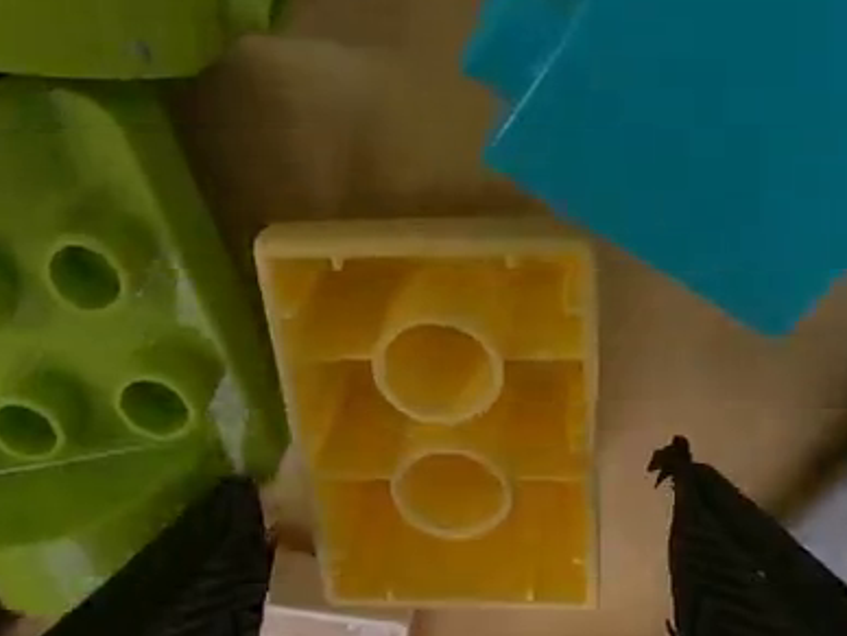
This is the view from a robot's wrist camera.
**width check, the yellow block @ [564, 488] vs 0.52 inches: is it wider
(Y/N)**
Y.

